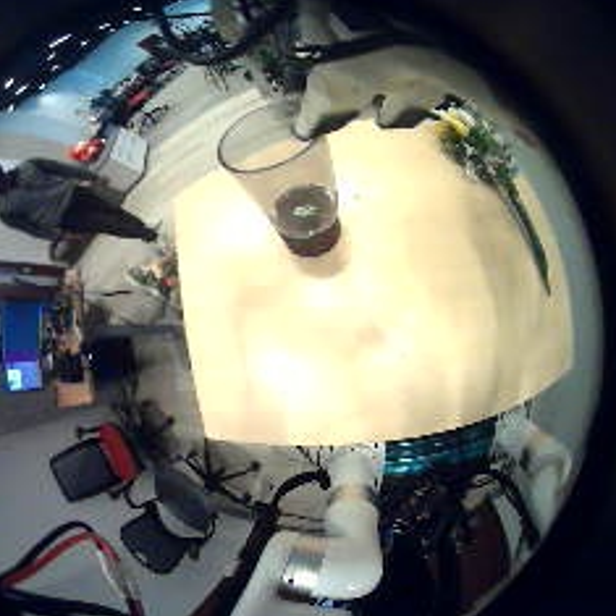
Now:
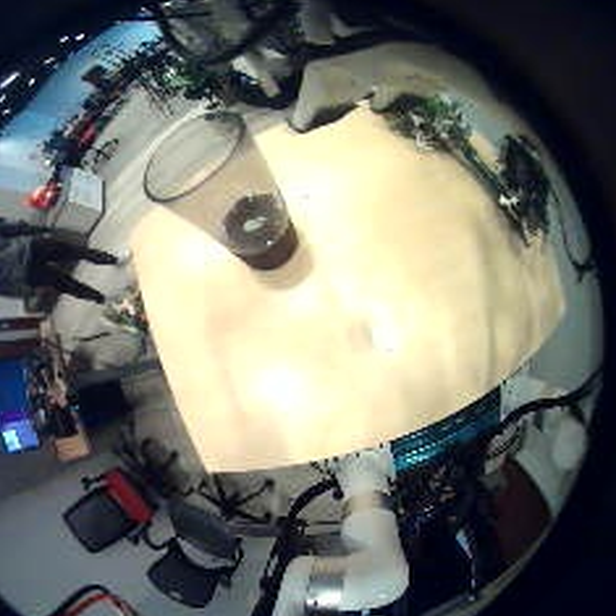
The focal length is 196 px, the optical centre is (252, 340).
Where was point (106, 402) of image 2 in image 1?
[115, 358]
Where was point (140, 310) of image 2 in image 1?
[168, 274]
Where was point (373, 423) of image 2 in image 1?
[373, 421]
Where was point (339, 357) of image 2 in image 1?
[355, 353]
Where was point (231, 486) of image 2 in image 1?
[219, 461]
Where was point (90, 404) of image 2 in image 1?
[101, 356]
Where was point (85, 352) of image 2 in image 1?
[104, 306]
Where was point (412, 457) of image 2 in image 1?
[401, 465]
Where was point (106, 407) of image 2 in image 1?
[114, 363]
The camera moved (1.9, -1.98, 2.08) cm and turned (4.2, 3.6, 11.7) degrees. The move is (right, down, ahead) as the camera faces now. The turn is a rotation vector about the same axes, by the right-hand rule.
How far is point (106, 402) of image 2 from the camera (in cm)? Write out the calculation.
Same point in image 1: (115, 358)
Lens distortion: too large to triangulate
Estimated depth ~ 149.7 cm
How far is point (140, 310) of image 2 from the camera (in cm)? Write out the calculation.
Same point in image 1: (168, 274)
Lens distortion: too large to triangulate
Estimated depth ~ 116.7 cm
